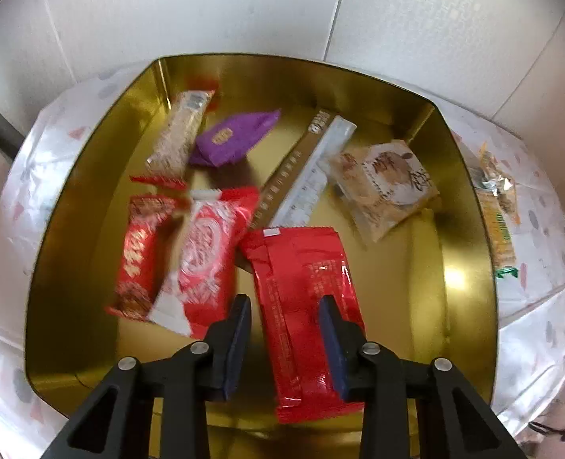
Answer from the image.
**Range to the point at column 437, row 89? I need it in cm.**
about 29.8 cm

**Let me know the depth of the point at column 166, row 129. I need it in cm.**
about 16.2 cm

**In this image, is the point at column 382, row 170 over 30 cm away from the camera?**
no

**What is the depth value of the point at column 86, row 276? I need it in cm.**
about 13.3 cm

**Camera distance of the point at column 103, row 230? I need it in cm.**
about 14.9 cm

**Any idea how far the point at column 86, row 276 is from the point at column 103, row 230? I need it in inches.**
about 1.5 in

